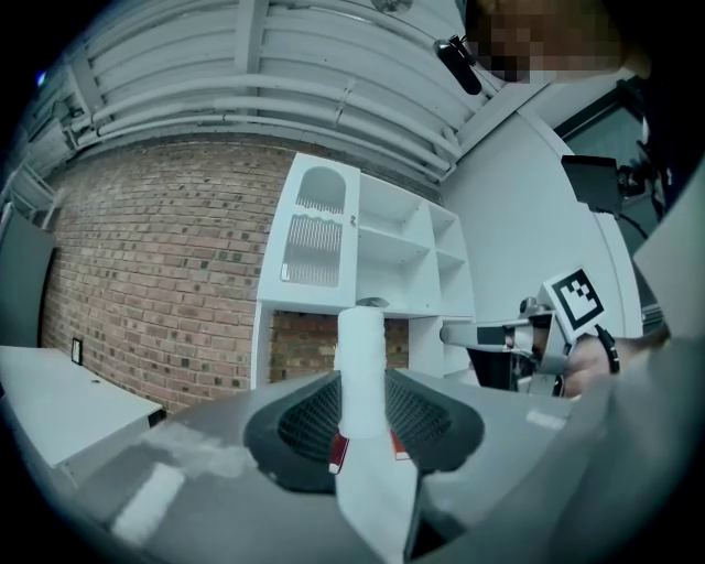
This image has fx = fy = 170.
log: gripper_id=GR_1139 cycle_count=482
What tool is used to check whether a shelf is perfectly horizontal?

A spirit level

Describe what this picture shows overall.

This is a wide fisheye view of a room with a white cabinet and shelves standing near a patterned wall, under a pale ceiling with pipes and beams. A gripper holds a white, roll-like object in the foreground above a grey surface. A person's hand and a square black-and-white marker are on the right.

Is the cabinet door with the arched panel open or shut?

The cabinet door looks shut.

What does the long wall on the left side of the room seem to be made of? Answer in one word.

Brick

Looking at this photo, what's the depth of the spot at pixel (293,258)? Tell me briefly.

About 49.3 centimeters.

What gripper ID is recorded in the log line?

GR_1139

